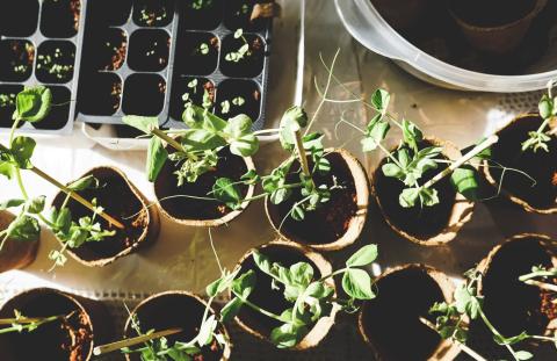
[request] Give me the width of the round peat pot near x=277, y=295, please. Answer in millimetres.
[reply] ~81 millimeters
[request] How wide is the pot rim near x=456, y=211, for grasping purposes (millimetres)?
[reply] ~79 millimeters
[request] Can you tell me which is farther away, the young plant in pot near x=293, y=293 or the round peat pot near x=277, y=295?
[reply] The round peat pot
